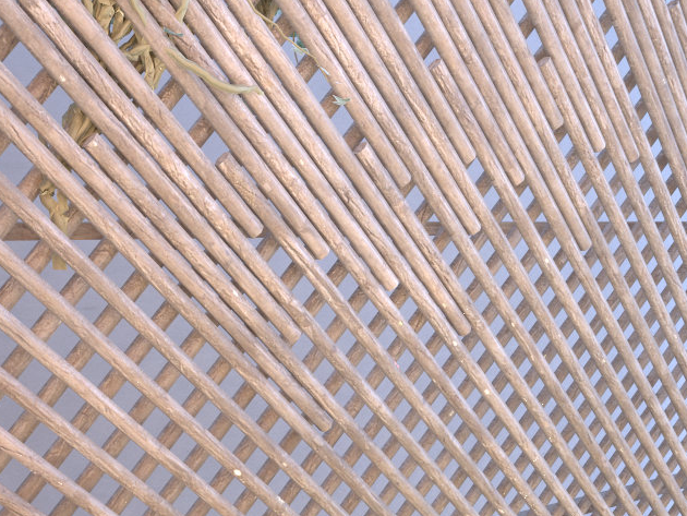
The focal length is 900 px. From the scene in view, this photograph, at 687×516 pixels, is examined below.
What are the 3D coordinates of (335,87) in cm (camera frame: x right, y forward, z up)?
(-2, 190, 29)

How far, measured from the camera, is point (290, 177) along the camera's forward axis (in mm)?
1832

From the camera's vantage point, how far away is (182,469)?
1.72 metres

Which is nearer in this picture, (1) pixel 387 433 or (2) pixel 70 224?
(2) pixel 70 224

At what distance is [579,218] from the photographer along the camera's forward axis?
7.58 feet

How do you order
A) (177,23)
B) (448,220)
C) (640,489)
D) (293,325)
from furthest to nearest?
(640,489)
(448,220)
(293,325)
(177,23)

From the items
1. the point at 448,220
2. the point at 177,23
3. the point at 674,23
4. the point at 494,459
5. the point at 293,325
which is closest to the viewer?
the point at 177,23

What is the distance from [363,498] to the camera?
199 cm

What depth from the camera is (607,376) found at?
2439 millimetres

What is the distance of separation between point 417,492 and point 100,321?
84 cm

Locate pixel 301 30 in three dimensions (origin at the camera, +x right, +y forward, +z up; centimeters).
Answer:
(-7, 184, 38)

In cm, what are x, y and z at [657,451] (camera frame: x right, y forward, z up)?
(92, 260, -54)

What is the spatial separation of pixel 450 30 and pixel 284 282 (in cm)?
59

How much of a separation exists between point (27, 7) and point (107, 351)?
0.52 m

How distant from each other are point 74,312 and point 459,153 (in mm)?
906

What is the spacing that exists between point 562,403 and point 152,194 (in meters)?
1.20

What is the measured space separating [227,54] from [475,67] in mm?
575

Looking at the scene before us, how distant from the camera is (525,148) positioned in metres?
2.18

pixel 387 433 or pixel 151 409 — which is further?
pixel 387 433

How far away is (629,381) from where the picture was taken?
2.59 meters

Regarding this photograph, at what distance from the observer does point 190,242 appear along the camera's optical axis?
172 cm

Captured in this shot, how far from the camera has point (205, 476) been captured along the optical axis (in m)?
3.26

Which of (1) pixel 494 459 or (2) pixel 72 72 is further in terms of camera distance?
(1) pixel 494 459
